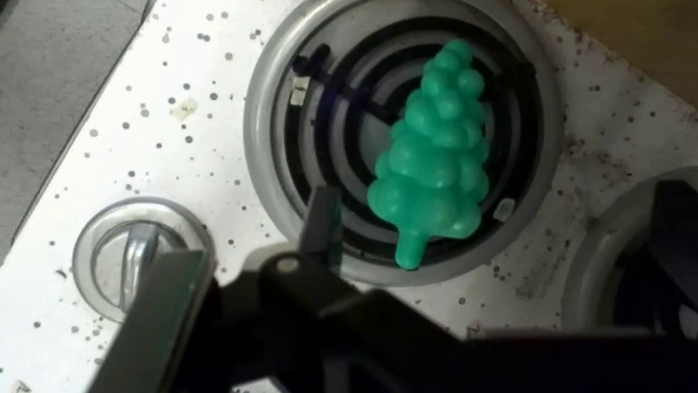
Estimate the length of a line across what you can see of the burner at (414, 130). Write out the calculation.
Actual span ≈ 13.5 cm
Opposite edges: (275, 33), (533, 213)
Span in pixels = √((533 − 275)² + (213 − 33)²) = 315 px
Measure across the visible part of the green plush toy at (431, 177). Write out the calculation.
Actual span ≈ 9.0 cm
Opposite edges: (407, 269), (467, 43)
Span in pixels = √((467 − 407)² + (269 − 43)²) = 234 px
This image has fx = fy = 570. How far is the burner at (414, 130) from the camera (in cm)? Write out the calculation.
Distance = focal length × actual span / span in pixels = 570 × 13.5 / 315 = 24.4 cm
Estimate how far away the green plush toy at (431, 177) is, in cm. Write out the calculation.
Distance = focal length × actual span / span in pixels = 570 × 9.0 / 234 = 21.9 cm
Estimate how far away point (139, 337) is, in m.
0.092
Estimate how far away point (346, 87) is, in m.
0.235
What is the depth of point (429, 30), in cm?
23.7
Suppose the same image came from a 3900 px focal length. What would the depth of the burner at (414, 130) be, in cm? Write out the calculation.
Distance = focal length × actual span / span in pixels = 3900 × 13.5 / 315 = 167.1 cm
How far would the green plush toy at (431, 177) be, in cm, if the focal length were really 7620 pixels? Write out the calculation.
Distance = focal length × actual span / span in pixels = 7620 × 9.0 / 234 = 293.1 cm
